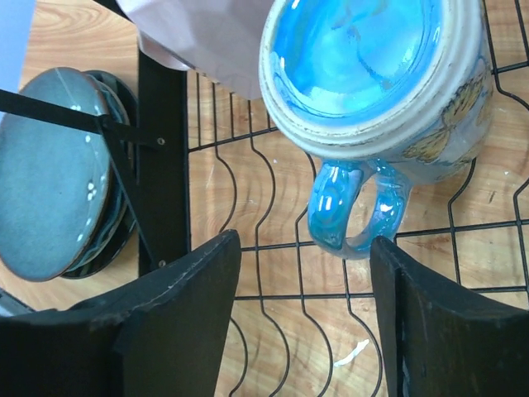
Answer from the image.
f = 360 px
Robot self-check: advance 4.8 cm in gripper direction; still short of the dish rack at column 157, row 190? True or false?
True
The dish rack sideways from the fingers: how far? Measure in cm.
11.8 cm to the left
